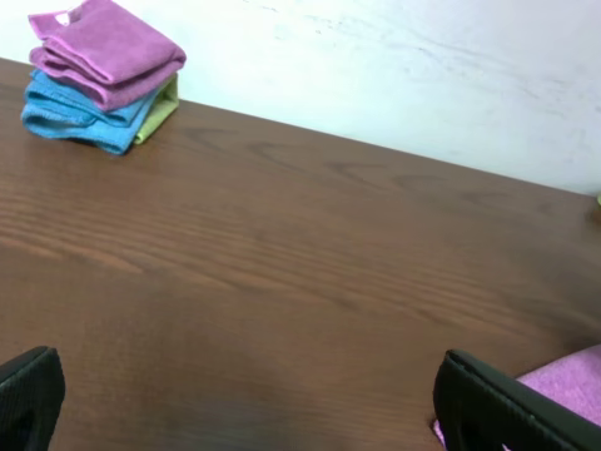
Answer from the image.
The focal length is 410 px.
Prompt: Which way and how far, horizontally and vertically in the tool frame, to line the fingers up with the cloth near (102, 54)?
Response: 0.147m left, 0.048m up.

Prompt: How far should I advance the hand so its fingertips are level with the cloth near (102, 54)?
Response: 0.374m.

